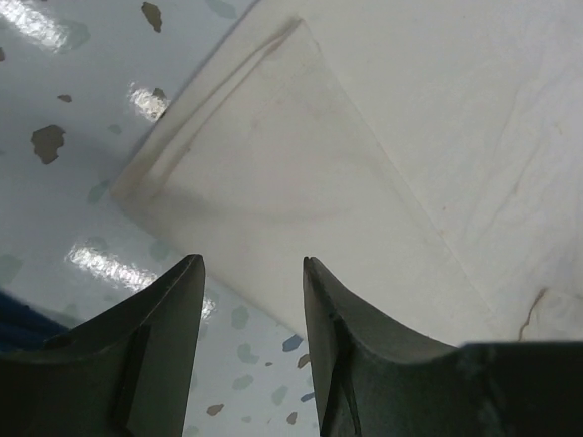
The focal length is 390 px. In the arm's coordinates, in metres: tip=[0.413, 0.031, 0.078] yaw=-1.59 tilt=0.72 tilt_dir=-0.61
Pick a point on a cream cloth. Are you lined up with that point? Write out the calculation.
Cream cloth: at (455, 53)
Where the gripper would land if lowered straight down: (200, 215)
Error right in the image ≈ 0.180 m
Error up in the image ≈ 0.090 m
Image right, in the arm's axes = (cos(yaw), sin(yaw)) = (cos(-1.59), sin(-1.59)) = (-0.019, -1.000)
Image up, in the arm's axes = (-sin(yaw), cos(yaw)) = (1.000, -0.019)
Move = error right × image right + error up × image up = 0.180 × (-0.019, -1.000) + 0.090 × (1.000, -0.019) = (0.087, -0.182) m
Goal = tip + move = (0.413, 0.031) + (0.087, -0.182) = (0.500, -0.151) m
Distance to move = √(0.087² + (-0.182)²) = 0.202 m
Lined up (within 0.02 m)? 0.202 ≥ 0.02, so no
